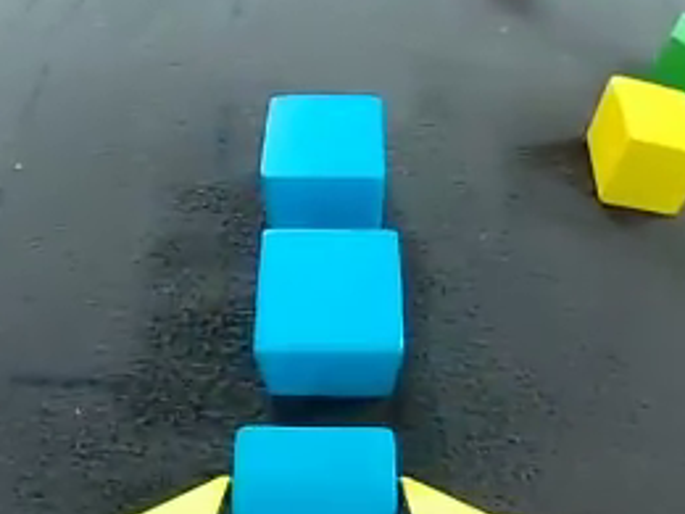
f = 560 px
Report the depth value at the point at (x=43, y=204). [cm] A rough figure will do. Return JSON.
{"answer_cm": 17}
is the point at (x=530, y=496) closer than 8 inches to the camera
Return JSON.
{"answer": true}
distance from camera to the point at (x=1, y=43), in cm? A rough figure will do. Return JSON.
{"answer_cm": 22}
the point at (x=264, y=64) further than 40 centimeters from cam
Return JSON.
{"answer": false}
